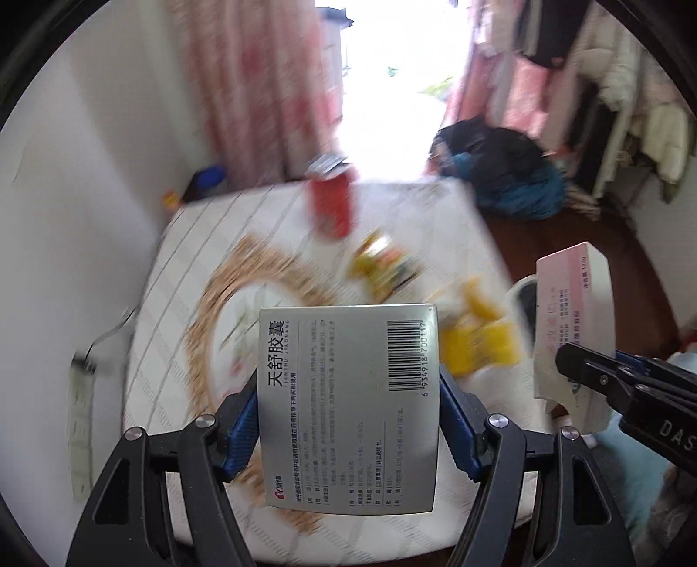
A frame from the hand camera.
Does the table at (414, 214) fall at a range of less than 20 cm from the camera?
No.

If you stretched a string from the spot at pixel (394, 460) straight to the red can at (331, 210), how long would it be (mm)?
Estimated: 312 mm.

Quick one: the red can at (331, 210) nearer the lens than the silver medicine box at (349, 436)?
No.

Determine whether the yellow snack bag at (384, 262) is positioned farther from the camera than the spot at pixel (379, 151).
No.

